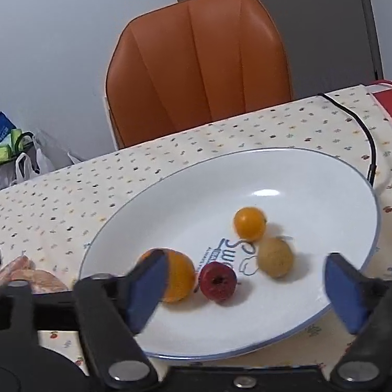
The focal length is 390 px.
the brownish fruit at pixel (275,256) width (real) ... 0.024 m
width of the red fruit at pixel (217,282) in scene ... 0.025 m
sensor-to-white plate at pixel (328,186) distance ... 0.282 m
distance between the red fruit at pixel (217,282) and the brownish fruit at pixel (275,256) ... 0.040 m
